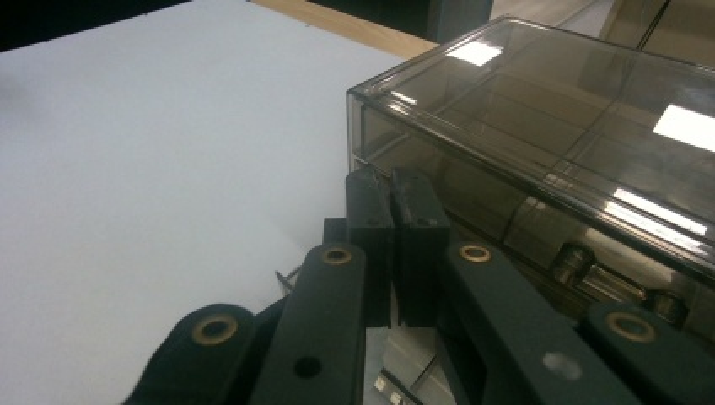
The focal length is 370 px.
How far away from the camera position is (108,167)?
28.3 cm

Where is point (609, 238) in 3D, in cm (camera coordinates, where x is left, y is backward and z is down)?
(-7.4, -10.7, 1.1)

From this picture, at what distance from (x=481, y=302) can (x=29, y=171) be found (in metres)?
0.354

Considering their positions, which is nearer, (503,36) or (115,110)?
(503,36)

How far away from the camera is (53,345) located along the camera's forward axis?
186mm

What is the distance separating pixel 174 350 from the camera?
0.174ft

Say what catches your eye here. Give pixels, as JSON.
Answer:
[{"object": "box", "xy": [540, 127]}]

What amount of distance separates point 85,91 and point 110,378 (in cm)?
31.3

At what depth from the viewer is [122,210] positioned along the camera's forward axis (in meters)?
0.252

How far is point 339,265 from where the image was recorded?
7.2 cm

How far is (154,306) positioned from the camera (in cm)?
20.2

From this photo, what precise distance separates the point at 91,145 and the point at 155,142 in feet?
0.173

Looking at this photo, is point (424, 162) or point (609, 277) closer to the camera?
point (609, 277)

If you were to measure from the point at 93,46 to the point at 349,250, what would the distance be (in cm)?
52.4

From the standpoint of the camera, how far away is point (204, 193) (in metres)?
0.263

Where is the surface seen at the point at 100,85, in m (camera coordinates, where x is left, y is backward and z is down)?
(0.264, -0.374, -0.120)

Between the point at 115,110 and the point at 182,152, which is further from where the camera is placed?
the point at 115,110

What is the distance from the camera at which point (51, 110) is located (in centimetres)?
34.0
